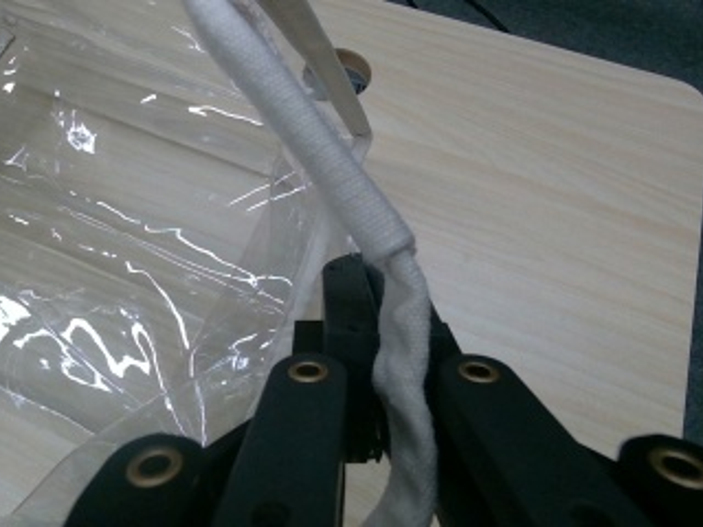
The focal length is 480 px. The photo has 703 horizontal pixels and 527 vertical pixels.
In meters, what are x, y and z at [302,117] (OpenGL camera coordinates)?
(-0.008, 0.023, -0.074)

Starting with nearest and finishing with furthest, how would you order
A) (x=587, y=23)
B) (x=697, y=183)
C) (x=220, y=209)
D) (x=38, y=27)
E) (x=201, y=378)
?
(x=201, y=378) → (x=220, y=209) → (x=697, y=183) → (x=38, y=27) → (x=587, y=23)

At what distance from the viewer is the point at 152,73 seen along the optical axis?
12.98 inches

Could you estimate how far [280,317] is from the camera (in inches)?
10.29

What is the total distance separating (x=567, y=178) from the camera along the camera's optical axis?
0.313m

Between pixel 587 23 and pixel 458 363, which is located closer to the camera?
pixel 458 363

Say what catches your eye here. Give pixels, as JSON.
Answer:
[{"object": "clear walls", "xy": [77, 273]}]

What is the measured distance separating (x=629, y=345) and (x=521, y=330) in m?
0.059

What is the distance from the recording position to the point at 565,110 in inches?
13.23

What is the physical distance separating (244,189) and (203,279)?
0.208ft

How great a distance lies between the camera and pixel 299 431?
0.198ft

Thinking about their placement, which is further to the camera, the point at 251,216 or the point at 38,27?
the point at 38,27

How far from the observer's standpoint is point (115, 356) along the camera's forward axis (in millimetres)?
251

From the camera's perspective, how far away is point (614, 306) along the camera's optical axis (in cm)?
27.8

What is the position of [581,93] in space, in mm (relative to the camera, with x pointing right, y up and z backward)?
(161, 120, -344)

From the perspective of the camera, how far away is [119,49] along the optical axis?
33.7 centimetres

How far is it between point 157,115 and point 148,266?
0.368 feet

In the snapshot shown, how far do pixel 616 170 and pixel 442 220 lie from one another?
12.2cm
